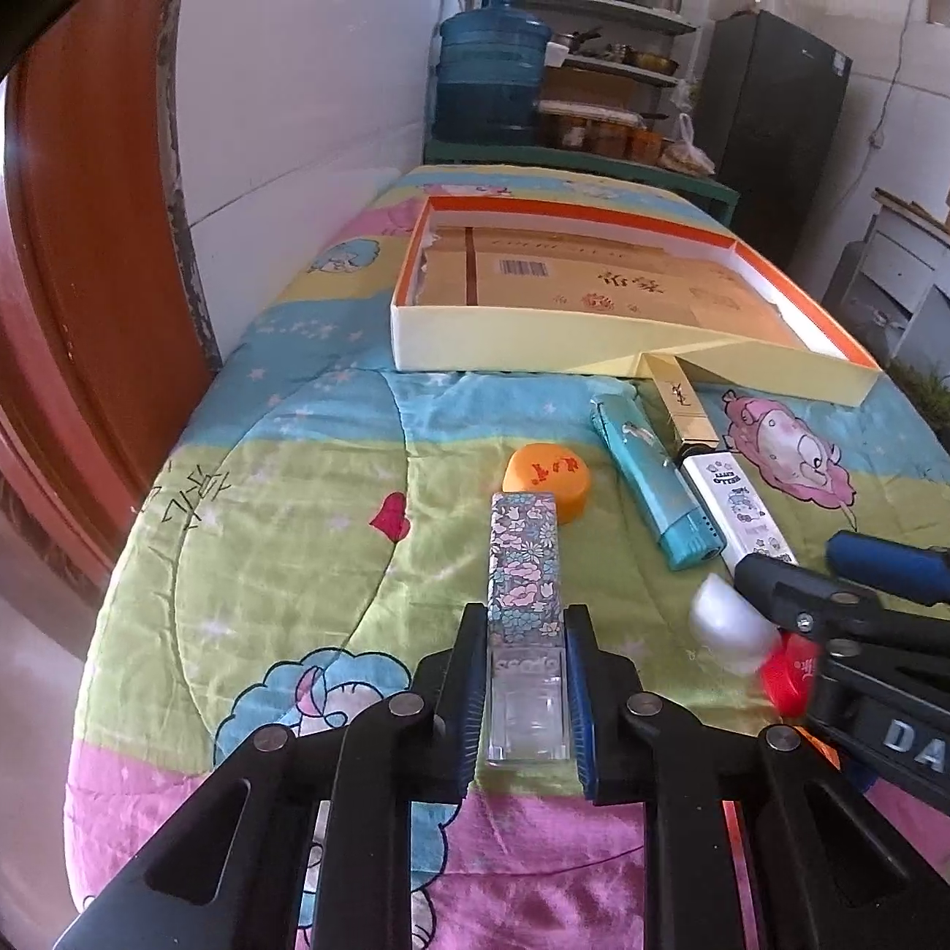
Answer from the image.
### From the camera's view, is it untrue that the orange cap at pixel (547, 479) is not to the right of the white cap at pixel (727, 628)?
no

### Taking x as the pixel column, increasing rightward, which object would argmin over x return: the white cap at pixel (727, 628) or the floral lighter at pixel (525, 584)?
the floral lighter

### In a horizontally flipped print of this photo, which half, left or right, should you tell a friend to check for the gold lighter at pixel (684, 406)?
left

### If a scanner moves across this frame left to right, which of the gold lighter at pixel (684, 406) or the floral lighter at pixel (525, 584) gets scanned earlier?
the floral lighter

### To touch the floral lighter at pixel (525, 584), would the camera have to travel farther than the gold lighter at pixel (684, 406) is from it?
no

